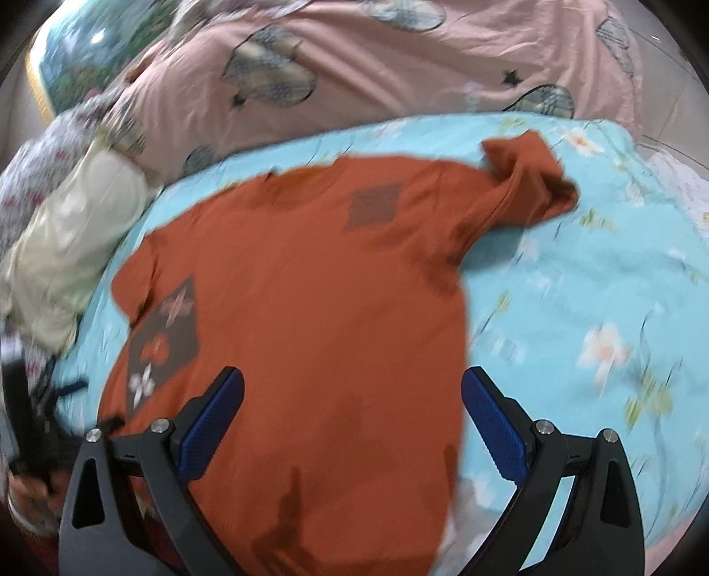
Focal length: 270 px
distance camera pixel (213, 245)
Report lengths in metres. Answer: 0.404 metres.
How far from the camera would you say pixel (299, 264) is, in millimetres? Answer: 327 millimetres.
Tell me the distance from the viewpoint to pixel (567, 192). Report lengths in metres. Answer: 0.252 metres.
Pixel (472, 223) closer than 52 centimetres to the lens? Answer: Yes.
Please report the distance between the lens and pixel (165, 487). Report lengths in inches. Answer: 1.6 inches.
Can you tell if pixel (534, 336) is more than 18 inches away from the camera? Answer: No.
